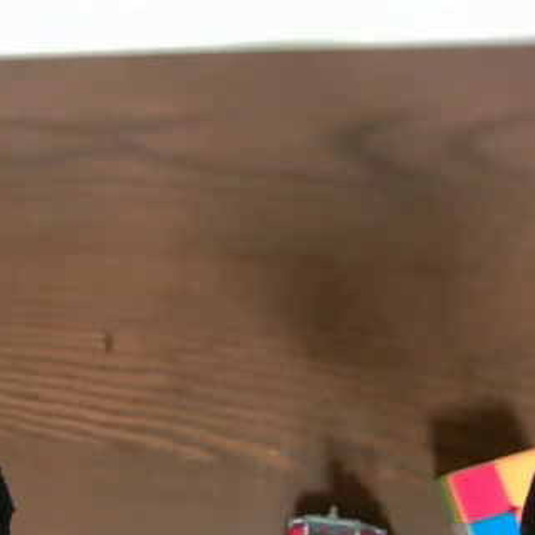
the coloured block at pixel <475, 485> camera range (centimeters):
27.9
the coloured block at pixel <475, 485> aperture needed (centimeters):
2.6
